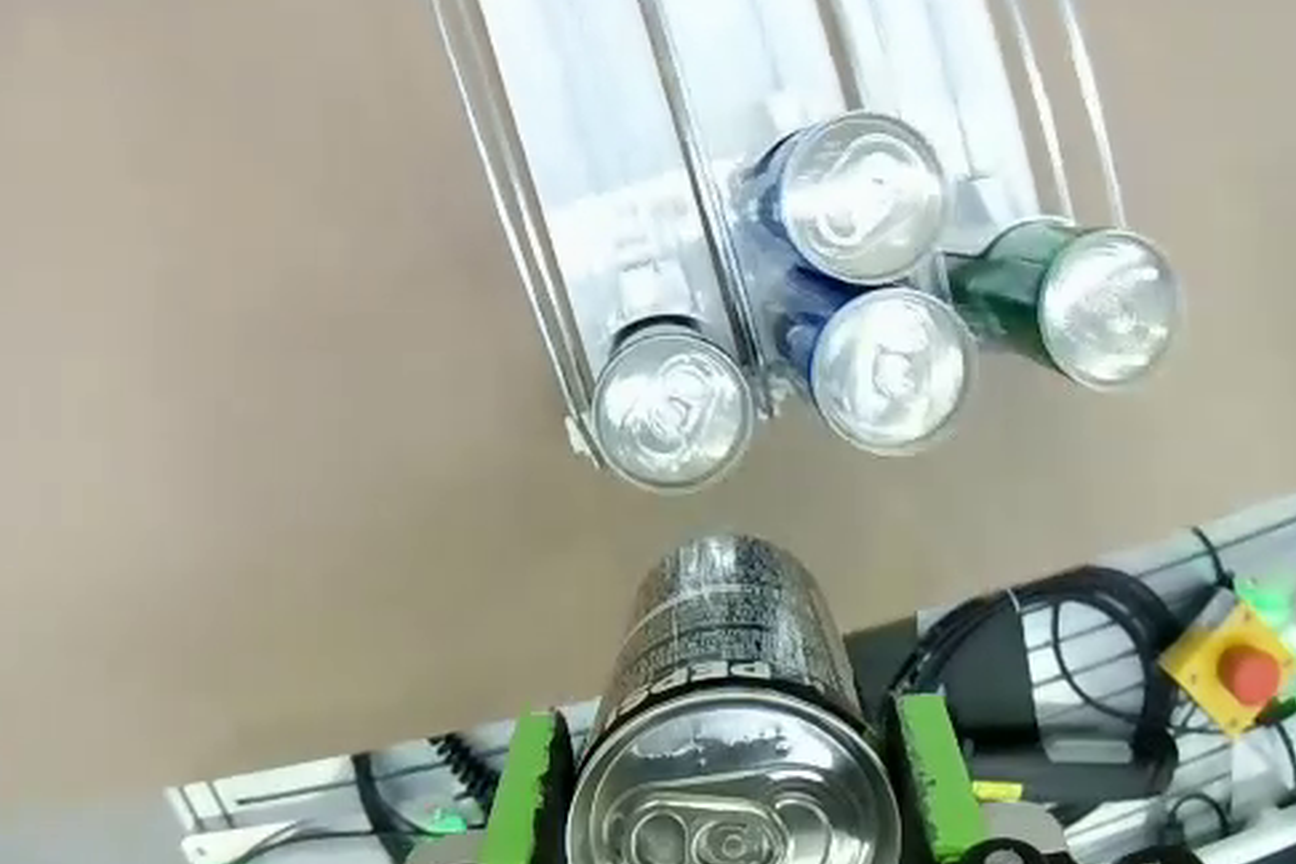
What's the blue can at x=852, y=190's width, in centimeters? Just the number.
5.3
Which is the more distant of the blue can at x=852, y=190 and the red button?
red button
